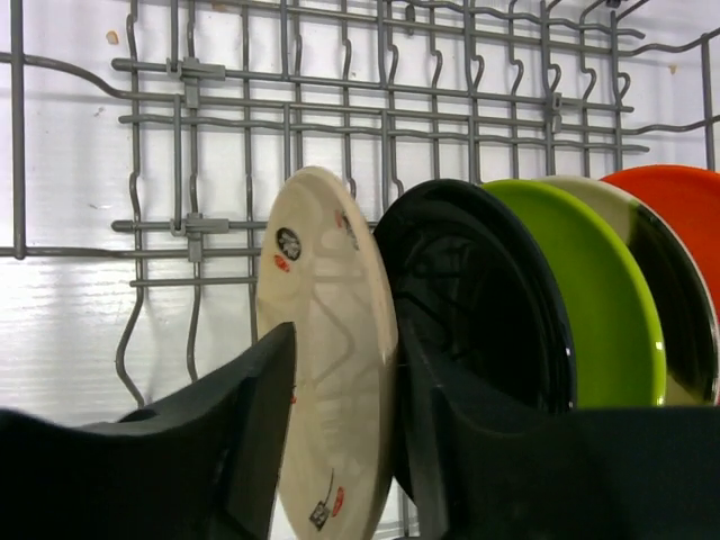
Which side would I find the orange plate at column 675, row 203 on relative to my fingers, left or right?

With the gripper as reference, the orange plate at column 675, row 203 sits to the right.

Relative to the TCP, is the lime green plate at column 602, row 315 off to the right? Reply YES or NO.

YES

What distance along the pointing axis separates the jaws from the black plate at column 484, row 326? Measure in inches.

Moving straight along its axis, the tool tip reaches the level of the black plate at column 484, row 326 after 0.4 in.

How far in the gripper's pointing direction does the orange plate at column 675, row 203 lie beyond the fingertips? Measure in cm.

The approach depth from the fingertips to the orange plate at column 675, row 203 is about 8.3 cm.

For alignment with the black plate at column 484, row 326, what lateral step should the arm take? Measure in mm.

For the fingers to line up with the black plate at column 484, row 326, the hand should shift 51 mm right.

